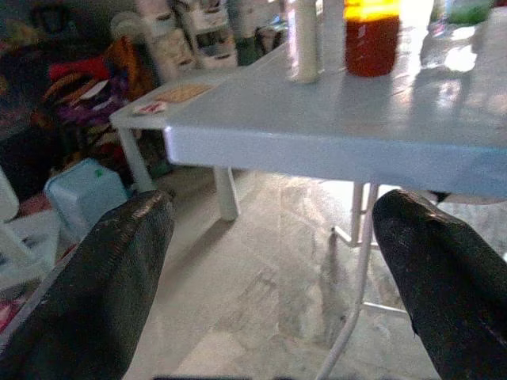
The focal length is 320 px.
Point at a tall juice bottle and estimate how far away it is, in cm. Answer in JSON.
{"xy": [372, 20], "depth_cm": 35.1}
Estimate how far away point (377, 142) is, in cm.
24.8
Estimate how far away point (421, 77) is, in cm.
36.6
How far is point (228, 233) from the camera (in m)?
1.171
